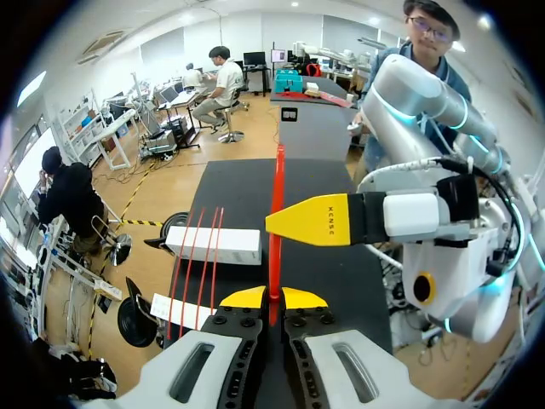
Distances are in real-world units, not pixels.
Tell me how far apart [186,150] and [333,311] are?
8.951 feet

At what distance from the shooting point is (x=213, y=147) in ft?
7.819

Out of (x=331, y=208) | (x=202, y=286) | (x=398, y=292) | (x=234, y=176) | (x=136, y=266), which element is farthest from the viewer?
(x=136, y=266)

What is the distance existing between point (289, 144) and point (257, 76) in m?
3.225

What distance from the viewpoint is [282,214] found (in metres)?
0.102

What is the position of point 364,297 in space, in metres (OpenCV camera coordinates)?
(0.268, 0.268, 0.460)

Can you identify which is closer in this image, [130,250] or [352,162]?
[130,250]

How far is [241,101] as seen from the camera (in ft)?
12.056

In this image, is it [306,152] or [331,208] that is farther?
[306,152]

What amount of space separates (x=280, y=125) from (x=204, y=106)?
1.045 m

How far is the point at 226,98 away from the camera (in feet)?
5.936

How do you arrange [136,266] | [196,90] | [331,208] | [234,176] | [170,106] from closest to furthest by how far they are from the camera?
1. [331,208]
2. [234,176]
3. [136,266]
4. [170,106]
5. [196,90]

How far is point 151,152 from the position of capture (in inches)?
86.51

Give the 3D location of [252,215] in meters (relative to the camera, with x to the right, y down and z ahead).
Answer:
(-0.087, 0.017, 0.654)

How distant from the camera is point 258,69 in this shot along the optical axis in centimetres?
305.0

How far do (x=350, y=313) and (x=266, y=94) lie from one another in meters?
4.964

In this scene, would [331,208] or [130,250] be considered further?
[130,250]

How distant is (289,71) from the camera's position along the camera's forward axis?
201.3 cm

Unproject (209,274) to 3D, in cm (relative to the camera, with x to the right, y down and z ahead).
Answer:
(-20.5, 19.8, 50.4)

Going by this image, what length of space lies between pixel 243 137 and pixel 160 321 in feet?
8.230

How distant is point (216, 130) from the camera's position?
232.4 centimetres

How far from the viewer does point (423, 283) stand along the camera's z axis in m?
0.098

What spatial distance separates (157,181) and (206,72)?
3840 mm
